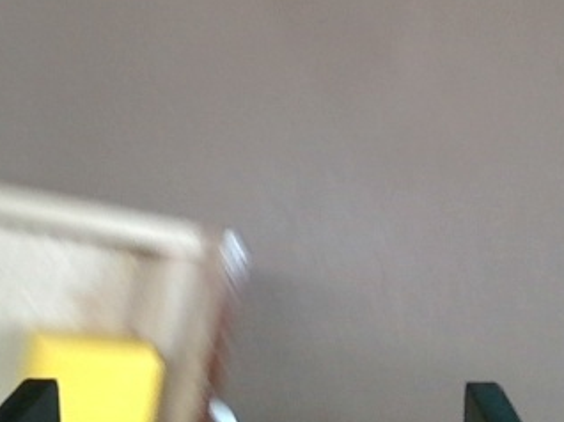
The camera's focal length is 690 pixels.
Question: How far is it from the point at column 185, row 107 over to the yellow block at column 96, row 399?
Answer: 22.0 centimetres

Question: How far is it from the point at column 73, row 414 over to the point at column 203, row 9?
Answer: 28.4 centimetres

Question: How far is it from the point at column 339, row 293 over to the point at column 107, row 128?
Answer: 20.1 centimetres

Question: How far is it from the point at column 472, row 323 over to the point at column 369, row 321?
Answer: 9.1 centimetres

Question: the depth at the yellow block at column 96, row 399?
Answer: 31.2 centimetres

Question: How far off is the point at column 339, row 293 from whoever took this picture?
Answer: 50.5 centimetres

